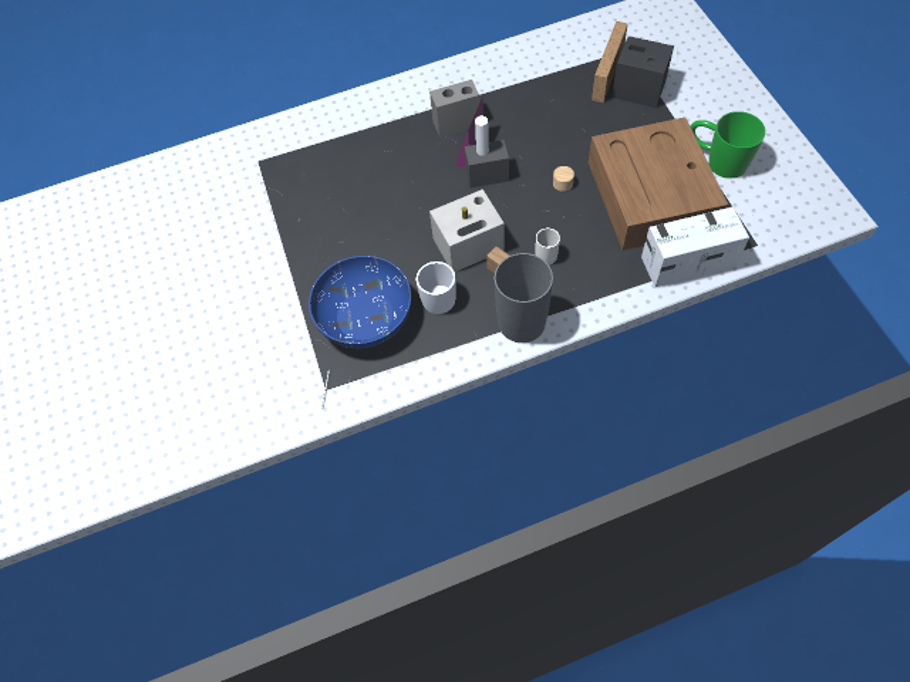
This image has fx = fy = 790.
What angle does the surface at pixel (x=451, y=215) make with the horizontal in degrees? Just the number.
0

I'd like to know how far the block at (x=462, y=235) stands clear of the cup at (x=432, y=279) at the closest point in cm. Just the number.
2.3

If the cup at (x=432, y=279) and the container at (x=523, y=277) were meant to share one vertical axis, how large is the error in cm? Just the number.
12.6

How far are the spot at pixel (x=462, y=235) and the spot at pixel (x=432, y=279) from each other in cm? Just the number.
7.7

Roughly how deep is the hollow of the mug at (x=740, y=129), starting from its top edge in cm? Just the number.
7.3

